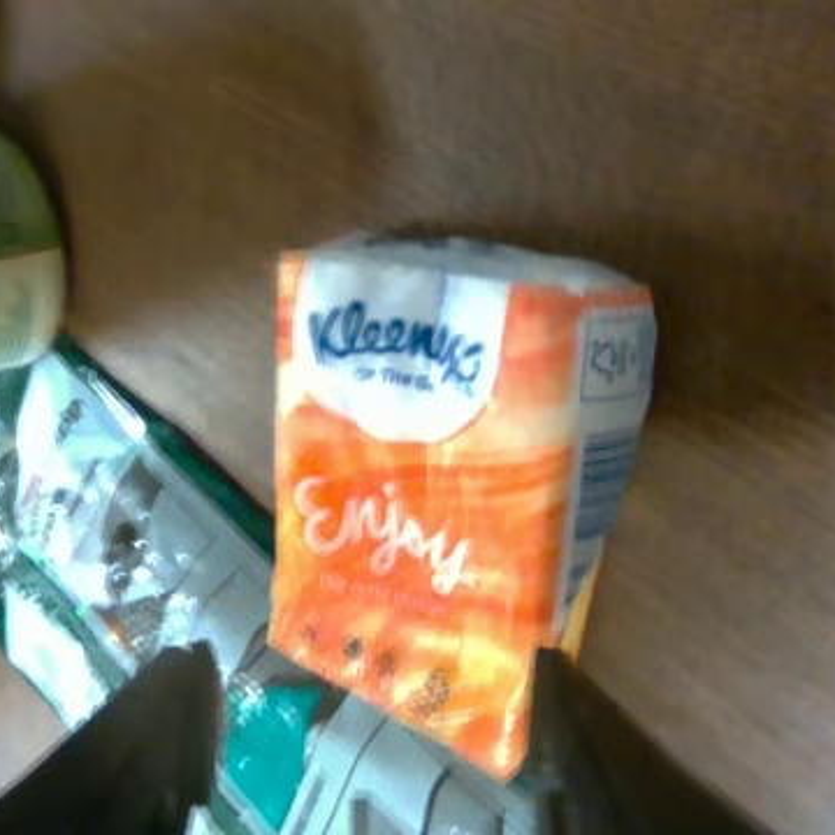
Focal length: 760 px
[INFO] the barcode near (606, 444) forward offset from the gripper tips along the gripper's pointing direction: 2 centimeters.
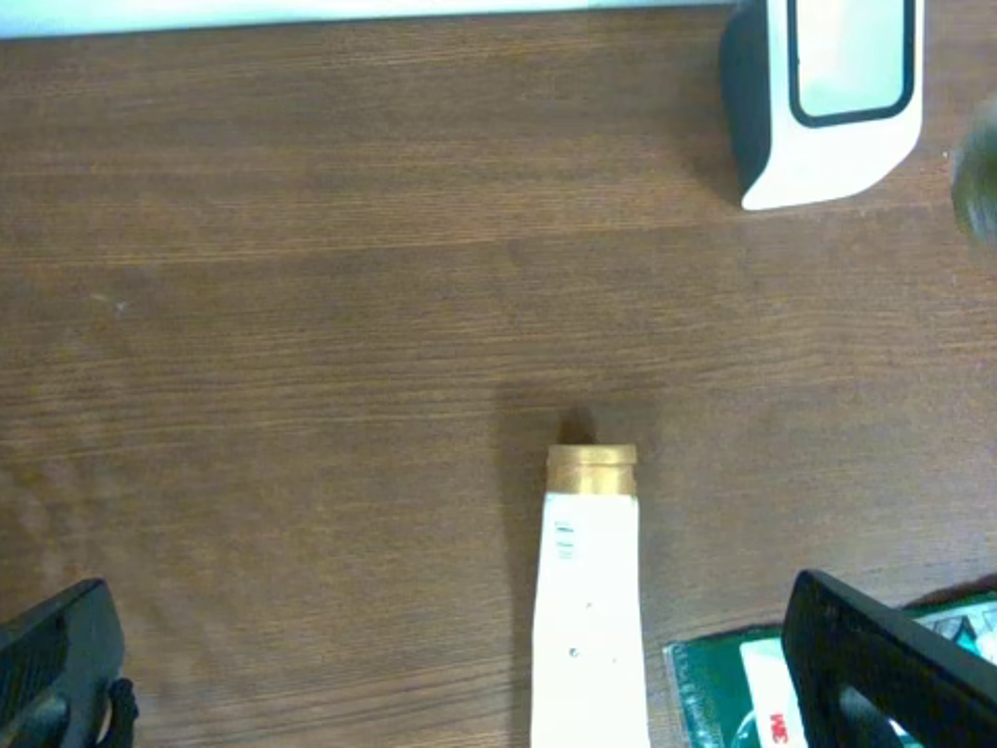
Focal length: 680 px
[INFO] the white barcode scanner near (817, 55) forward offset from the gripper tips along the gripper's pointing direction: 33 centimeters.
